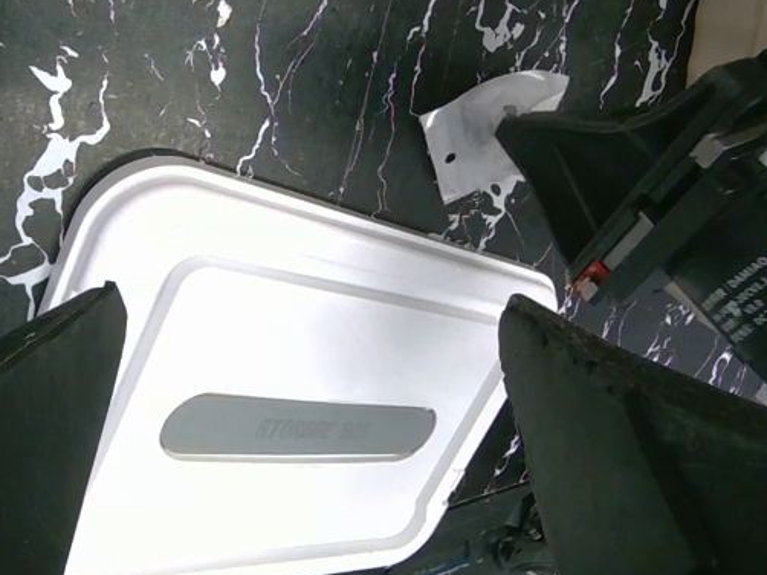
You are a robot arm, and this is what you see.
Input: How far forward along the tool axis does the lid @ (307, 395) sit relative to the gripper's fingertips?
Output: Close to 5.5 cm.
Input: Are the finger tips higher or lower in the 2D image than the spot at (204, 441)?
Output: In the 2D image, the finger tips appear higher than the spot at (204, 441).
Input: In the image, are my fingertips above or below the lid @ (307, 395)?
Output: The fingertips appear above the lid @ (307, 395) in the image.
